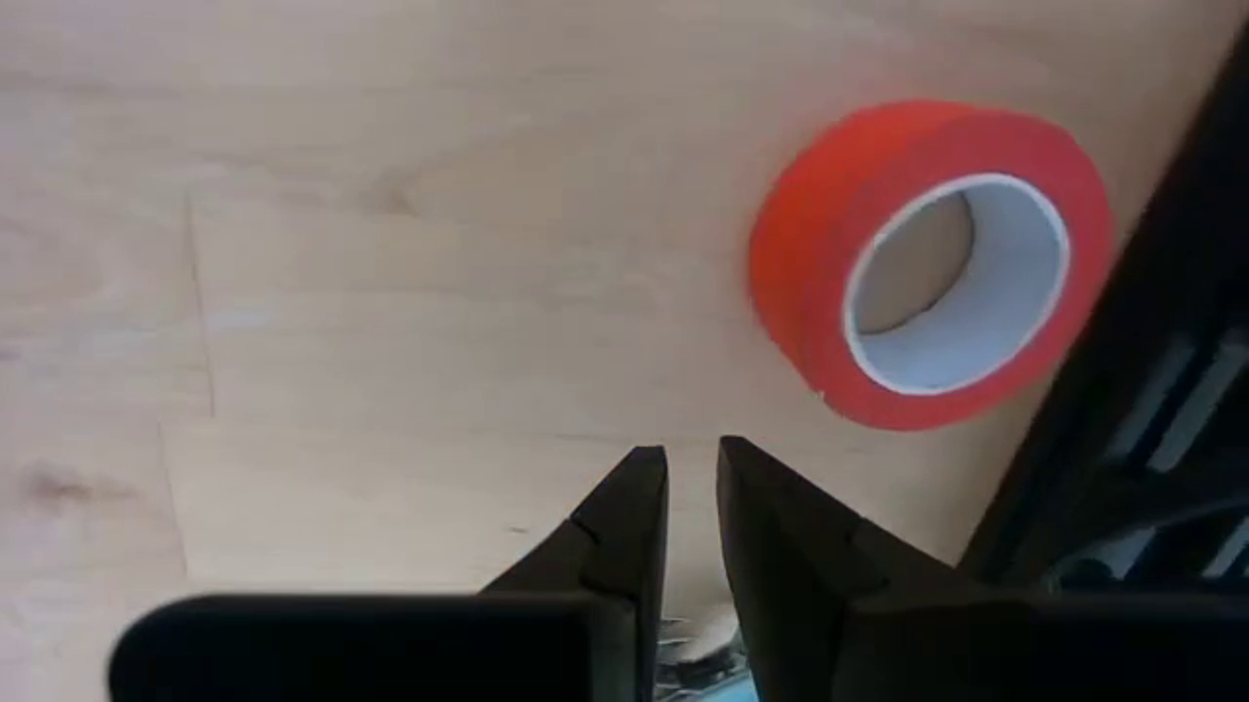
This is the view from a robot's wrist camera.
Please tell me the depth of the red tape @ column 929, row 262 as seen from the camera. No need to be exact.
About 144 mm.
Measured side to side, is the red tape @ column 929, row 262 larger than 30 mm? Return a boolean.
true
